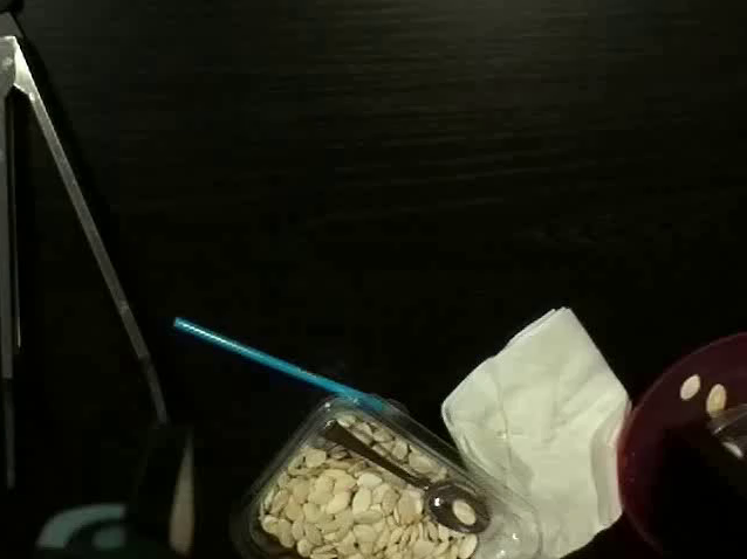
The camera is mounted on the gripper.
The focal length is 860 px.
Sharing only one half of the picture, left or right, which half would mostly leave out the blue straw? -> Right
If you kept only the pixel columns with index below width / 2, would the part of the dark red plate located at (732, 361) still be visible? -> No
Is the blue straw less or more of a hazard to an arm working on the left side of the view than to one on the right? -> More
